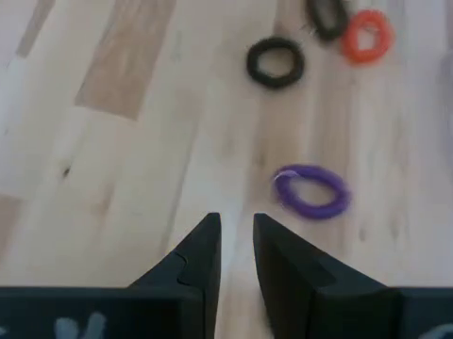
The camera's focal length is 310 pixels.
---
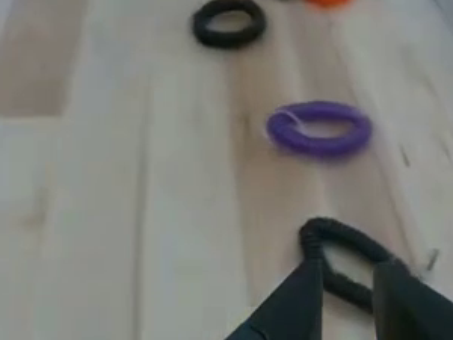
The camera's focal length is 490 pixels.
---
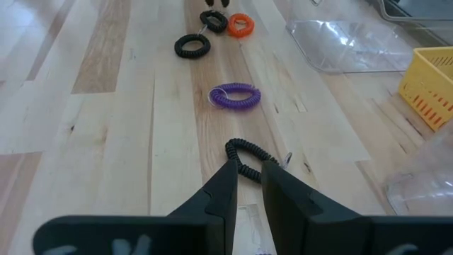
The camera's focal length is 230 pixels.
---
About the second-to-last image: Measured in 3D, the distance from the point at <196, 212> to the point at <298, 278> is 5.7 in.
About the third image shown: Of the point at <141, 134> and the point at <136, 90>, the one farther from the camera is the point at <136, 90>.
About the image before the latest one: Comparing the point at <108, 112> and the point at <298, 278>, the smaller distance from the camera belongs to the point at <298, 278>.
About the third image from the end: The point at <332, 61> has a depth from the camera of 10.8 in.
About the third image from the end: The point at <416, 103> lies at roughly 11.0 in from the camera.
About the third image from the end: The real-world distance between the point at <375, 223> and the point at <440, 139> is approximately 4.2 in.
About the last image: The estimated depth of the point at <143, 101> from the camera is 10.0 in.
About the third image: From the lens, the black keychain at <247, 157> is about 8.7 in away.
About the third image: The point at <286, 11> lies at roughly 16.8 in from the camera.
